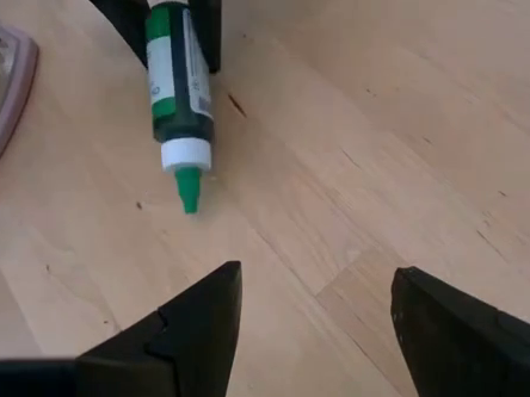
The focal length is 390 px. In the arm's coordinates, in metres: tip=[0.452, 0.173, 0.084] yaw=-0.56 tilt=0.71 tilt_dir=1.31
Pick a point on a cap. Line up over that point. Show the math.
Cap: at (188, 173)
Going straight down, the gripper lands at: (350, 305)
Offset right in the picture ≈ -0.083 m
Offset up in the picture ≈ 0.071 m
Picture right, in the arm's axes = (cos(yaw), sin(yaw)) = (cos(-0.56), sin(-0.56)) = (0.847, -0.531)
Picture up, in the arm's axes = (-sin(yaw), cos(yaw)) = (0.531, 0.847)
Move = offset right * picture right + offset up * picture up = -0.083 * (0.847, -0.531) + 0.071 * (0.531, 0.847) = (-0.033, 0.104) m
New position = tip + move = (0.452, 0.173) + (-0.033, 0.104) = (0.419, 0.277) m
Distance to move = sqrt((-0.033)^2 + 0.104^2) = 0.109 m
Already lined up (within 0.02 m)? 0.109 >= 0.02, so no
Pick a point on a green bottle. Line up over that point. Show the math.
Green bottle: at (178, 67)
Going straight down, the gripper lands at: (350, 305)
Offset right in the picture ≈ -0.085 m
Offset up in the picture ≈ 0.128 m
Picture right, in the arm's axes = (cos(yaw), sin(yaw)) = (cos(-0.56), sin(-0.56)) = (0.847, -0.531)
Picture up, in the arm's axes = (-sin(yaw), cos(yaw)) = (0.531, 0.847)
Move = offset right * picture right + offset up * picture up = -0.085 * (0.847, -0.531) + 0.128 * (0.531, 0.847) = (-0.004, 0.154) m
New position = tip + move = (0.452, 0.173) + (-0.004, 0.154) = (0.448, 0.327) m
Distance to move = sqrt((-0.004)^2 + 0.154^2) = 0.154 m
Already lined up (within 0.02 m)? 0.154 >= 0.02, so no
